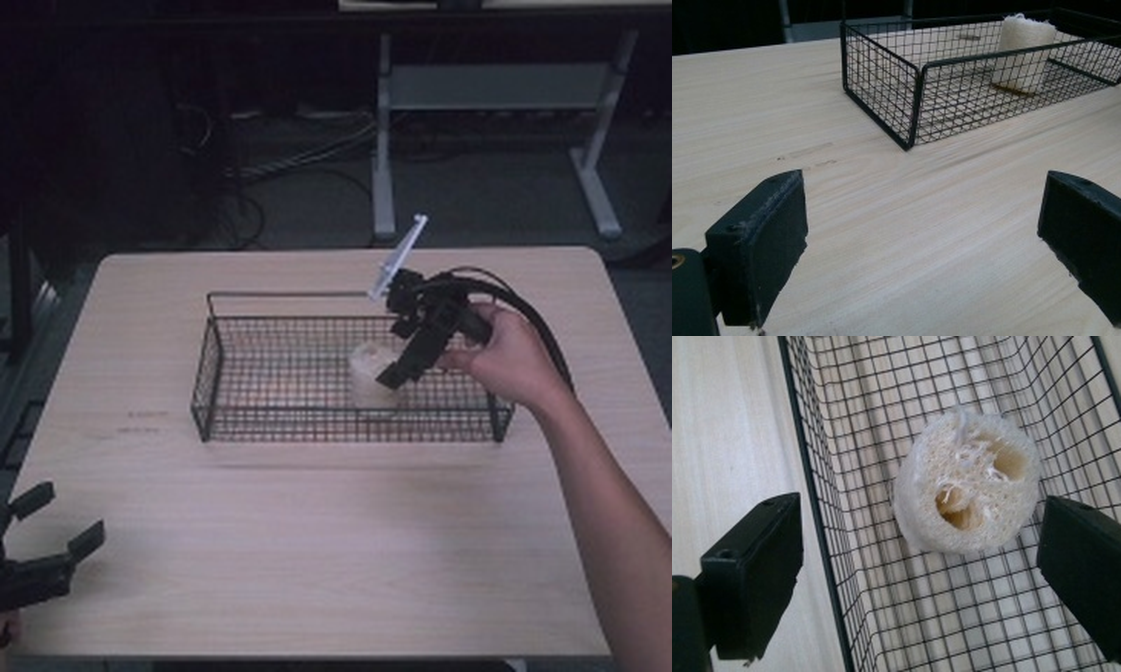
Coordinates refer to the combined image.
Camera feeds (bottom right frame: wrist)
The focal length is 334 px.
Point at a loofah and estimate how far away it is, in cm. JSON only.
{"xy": [965, 479], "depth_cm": 14.2}
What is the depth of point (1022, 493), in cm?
14.4
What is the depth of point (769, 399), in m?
0.239
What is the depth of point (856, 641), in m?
0.211
